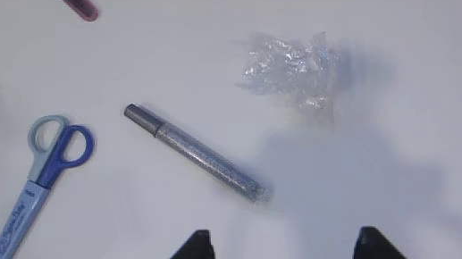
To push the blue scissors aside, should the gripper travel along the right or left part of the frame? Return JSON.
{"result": "left"}
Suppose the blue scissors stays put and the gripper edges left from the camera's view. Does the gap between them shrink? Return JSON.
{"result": "yes"}
